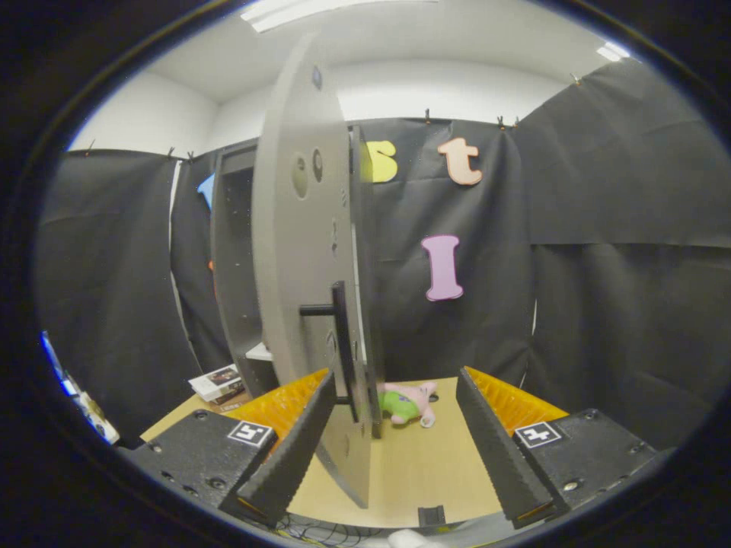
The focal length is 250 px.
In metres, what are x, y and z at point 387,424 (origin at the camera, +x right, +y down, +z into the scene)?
(0.058, 0.576, 0.669)

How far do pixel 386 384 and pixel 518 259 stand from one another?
77.8 centimetres

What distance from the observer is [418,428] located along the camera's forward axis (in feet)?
2.052

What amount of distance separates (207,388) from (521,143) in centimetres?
173.0

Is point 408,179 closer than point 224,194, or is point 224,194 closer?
point 224,194

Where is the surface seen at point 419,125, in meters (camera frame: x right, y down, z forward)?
(0.229, -0.800, 0.926)

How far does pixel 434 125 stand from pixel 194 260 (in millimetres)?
1408

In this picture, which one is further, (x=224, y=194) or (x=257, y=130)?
(x=257, y=130)

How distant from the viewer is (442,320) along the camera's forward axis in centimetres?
99.0

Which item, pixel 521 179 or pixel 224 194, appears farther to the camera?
pixel 521 179

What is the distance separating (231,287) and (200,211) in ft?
2.457

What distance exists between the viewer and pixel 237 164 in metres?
0.546

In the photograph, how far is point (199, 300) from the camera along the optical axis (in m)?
1.064

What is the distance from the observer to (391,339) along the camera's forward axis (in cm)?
104.0

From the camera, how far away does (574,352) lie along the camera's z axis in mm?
598

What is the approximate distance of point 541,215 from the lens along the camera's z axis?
0.761 meters

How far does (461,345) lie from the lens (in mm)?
979

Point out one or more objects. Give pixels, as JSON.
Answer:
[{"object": "shoe cabinet door", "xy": [307, 267]}]
